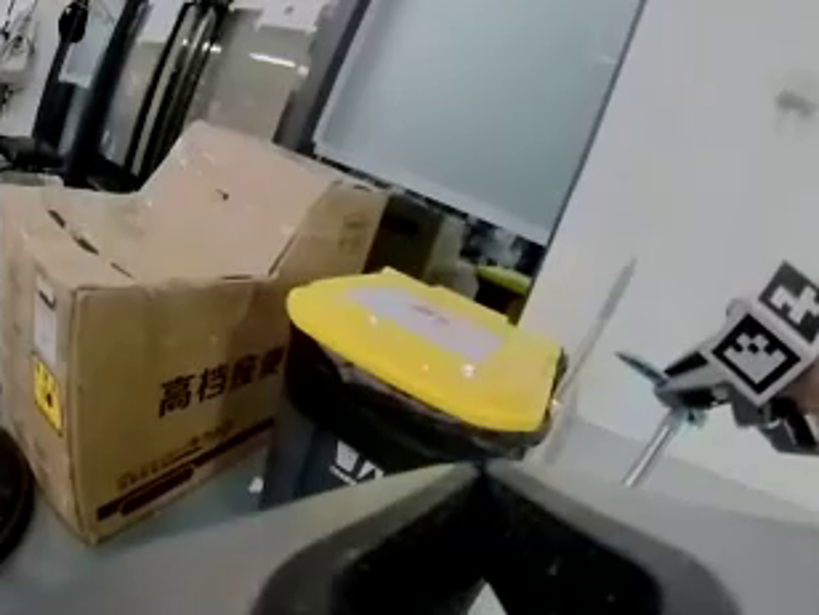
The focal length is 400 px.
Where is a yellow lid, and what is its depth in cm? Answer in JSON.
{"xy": [434, 344], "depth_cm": 48.7}
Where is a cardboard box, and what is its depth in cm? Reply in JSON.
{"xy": [136, 320], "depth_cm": 46.4}
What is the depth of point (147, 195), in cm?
78.7
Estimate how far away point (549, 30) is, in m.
1.096
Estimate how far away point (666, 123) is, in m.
0.719
